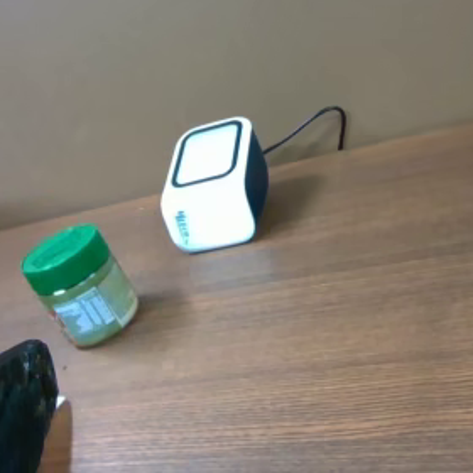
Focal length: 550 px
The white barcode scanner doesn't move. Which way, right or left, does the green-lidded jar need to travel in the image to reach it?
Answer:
right
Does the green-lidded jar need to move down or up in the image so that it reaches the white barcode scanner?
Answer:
up
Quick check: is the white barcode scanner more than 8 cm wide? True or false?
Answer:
true
